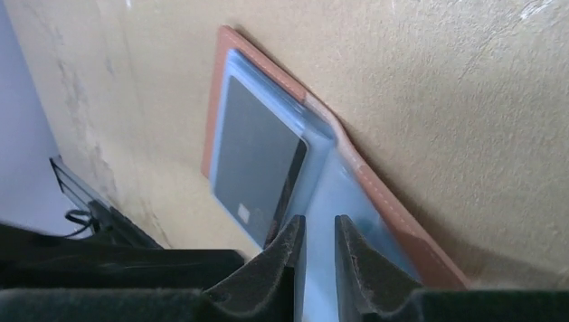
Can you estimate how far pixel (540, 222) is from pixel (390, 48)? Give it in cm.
7.2
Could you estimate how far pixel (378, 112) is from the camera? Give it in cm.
14.3
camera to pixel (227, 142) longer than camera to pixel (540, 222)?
Yes.
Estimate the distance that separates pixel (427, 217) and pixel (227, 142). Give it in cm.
11.1
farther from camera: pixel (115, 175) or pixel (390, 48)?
pixel (115, 175)
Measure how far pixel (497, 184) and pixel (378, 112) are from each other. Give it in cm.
4.9
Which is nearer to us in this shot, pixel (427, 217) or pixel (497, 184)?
pixel (497, 184)
